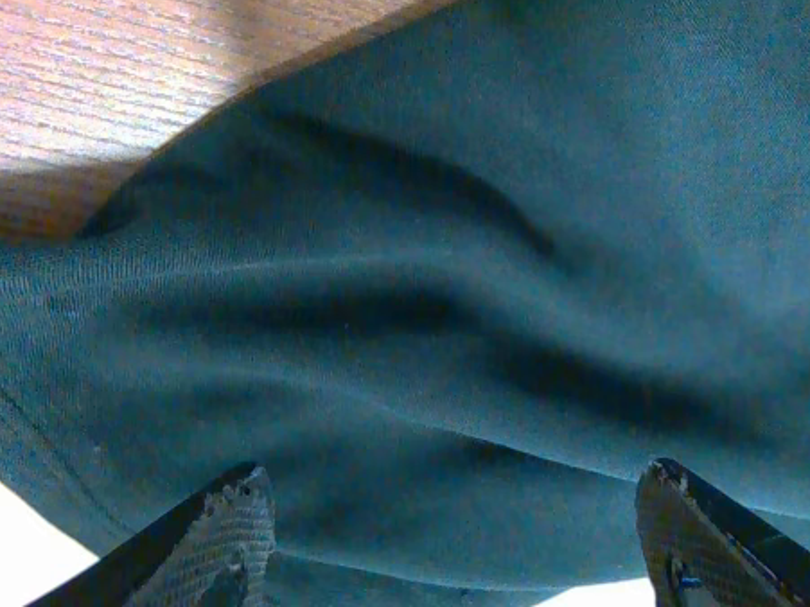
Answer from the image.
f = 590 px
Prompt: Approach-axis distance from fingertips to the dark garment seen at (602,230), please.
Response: Still 115 mm.

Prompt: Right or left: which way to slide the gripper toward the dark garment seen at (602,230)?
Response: I'm going with right.

